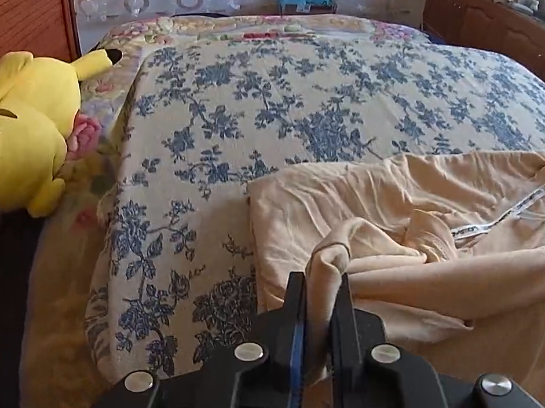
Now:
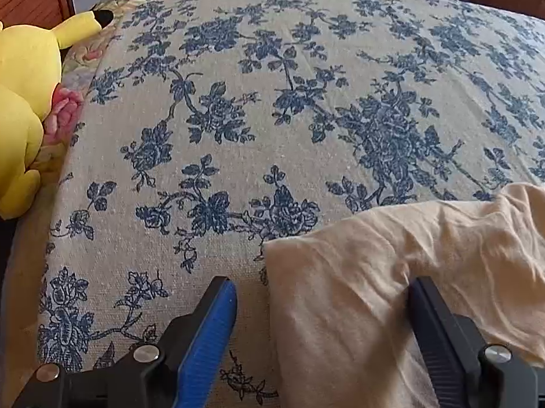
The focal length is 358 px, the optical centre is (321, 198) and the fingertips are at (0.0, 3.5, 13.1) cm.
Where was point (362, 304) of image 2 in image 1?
[296, 201]
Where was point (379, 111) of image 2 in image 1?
[322, 121]
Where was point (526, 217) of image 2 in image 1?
[403, 170]
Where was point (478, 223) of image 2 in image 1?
[369, 169]
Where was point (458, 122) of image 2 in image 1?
[376, 126]
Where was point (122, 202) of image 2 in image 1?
[165, 168]
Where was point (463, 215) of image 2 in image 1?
[360, 169]
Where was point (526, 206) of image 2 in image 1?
[404, 164]
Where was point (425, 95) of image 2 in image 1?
[355, 111]
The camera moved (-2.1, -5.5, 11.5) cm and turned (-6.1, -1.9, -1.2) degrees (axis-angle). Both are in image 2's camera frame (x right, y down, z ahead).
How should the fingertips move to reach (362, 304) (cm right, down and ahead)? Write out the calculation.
Same point in image 1: (296, 201)
Lens distortion: small
With the camera's turn undone = (296, 201) rotated by (6.1, 1.9, 1.2) degrees = (308, 162)
Shift in y = 162 − 304 = -142 px
Pixels from centre = 162 − 198 = -36 px
Depth = (focal length × move down − pixels from centre × move ahead) / shift = (358 × (-5.5) − (-36) × 11.5) / (-142) = (-1969 − (-414)) / (-142) = -1555 / (-142) = 11.0 cm
Right of the camera = (x − centre x) × depth / focal length = (362 − 321) × 11.0 / 358 = 1.3 cm
Down from the camera = (y − centre y) × depth / focal length = (304 − 198) × 11.0 / 358 = 3.3 cm
Offset = (right, down, depth) − fingertips = (1.3, 3.3, 11.0) − (0.0, 3.5, 13.1) = (1.3, -0.2, -2.1) cm
Is that point where the fingertips would close? yes
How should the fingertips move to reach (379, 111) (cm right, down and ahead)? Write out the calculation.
Same point in image 1: (322, 121)
Lens distortion: small
With the camera's turn undone = (322, 121) rotated by (6.1, 1.9, 1.2) degrees = (336, 80)
Shift in x = 336 − 379 = -43 px
Pixels from centre = 336 − 321 = 15 px
Depth = (focal length × move right − pixels from centre × move ahead) / shift = (358 × (-2.1) − 15 × 11.5) / (-43) = (-751.8 − 172.5) / (-43) = -924.3 / (-43) = 21.5 cm
Right of the camera ≈ 3.6 cm
Down from the camera ≈ -5.4 cm
Offset = (right, down, depth) − fingertips = (3.6, -5.4, 21.5) − (0.0, 3.5, 13.1) = (3.6, -8.9, 8.4) cm
Is that point where the fingertips would close? no
